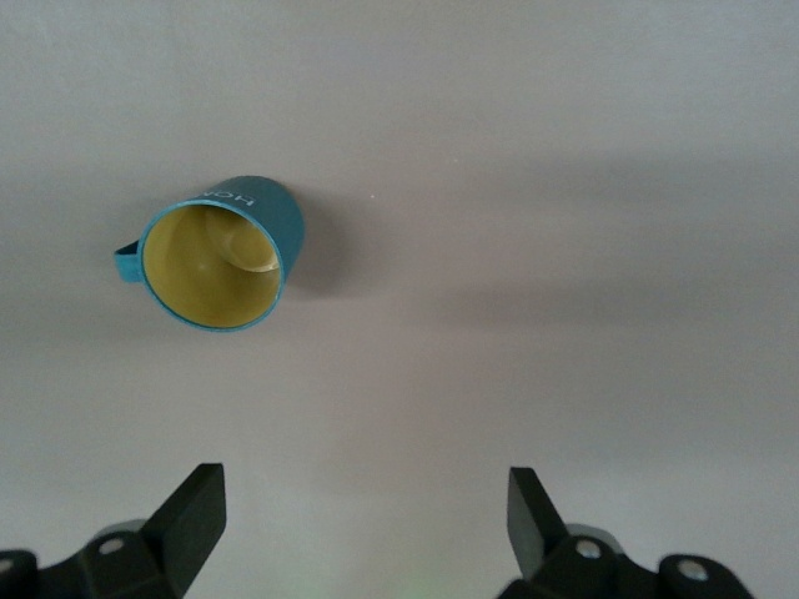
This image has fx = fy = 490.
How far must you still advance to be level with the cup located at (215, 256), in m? 0.212 metres more.
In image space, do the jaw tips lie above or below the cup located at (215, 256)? The jaw tips appear below the cup located at (215, 256) in the photo.
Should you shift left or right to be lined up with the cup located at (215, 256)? Left for the cup located at (215, 256).
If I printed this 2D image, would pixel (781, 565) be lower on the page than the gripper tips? Yes.
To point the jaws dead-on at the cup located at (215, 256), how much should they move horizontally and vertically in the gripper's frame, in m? Go 0.129 metres left and 0.070 metres up.
